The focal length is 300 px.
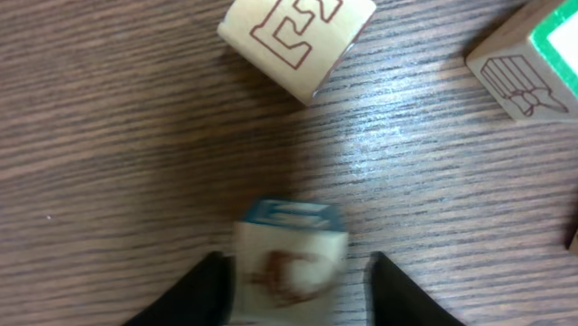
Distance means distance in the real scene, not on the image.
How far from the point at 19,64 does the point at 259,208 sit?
0.109 meters

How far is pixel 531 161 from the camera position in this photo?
4.12 inches

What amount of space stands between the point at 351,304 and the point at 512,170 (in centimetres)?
7.8

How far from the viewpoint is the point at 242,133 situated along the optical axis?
0.364 feet

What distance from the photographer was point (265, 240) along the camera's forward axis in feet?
0.269

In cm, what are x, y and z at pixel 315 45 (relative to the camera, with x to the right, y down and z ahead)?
(0.7, -3.0, 7.5)

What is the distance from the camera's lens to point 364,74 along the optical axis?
0.104 m

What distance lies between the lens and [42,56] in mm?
113

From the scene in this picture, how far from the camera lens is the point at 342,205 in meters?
0.112

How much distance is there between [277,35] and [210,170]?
5.9 centimetres

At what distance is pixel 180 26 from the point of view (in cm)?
10.7

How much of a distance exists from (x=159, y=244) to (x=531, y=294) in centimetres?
14.7

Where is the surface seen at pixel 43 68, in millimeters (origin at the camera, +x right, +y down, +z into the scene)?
(-95, -36, 113)

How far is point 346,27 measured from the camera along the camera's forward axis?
0.074 metres

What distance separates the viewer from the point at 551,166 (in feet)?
0.342

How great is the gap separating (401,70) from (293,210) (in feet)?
0.203

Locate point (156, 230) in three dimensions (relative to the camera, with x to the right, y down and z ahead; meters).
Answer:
(-0.054, 0.027, 0.119)

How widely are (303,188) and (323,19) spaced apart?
59 millimetres
